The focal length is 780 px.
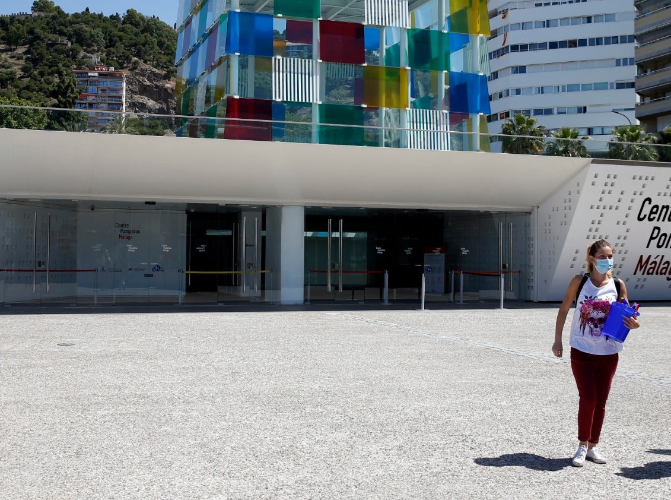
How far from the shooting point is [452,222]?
26.9 metres

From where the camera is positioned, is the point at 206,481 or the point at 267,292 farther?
the point at 267,292

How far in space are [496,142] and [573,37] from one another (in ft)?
206

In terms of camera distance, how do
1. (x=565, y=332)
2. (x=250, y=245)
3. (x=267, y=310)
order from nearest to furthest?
(x=565, y=332), (x=267, y=310), (x=250, y=245)

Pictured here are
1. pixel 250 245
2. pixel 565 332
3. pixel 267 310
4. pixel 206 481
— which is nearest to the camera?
pixel 206 481

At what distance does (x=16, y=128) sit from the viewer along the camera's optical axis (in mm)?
17393

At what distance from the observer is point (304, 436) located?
671 centimetres

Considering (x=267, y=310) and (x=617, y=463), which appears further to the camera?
(x=267, y=310)

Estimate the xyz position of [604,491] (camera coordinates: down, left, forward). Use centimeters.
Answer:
(163, -182, 533)

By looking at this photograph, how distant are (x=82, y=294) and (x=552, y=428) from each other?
18002 mm

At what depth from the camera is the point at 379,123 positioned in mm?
24140

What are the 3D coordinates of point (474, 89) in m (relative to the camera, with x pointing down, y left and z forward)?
(-5.26, -4.57, 25.48)

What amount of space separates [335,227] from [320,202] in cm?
378

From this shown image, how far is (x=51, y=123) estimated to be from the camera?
1762cm

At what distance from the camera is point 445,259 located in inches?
1069

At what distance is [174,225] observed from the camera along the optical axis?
23436mm

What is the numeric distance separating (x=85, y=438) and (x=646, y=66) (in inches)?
2861

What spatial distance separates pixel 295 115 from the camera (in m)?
23.4

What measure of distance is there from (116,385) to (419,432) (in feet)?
12.8

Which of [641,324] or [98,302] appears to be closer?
[641,324]

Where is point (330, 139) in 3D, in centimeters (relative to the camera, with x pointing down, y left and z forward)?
(-277, 13, 1958)

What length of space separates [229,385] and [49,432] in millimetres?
2595

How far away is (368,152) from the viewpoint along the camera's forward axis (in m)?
19.9
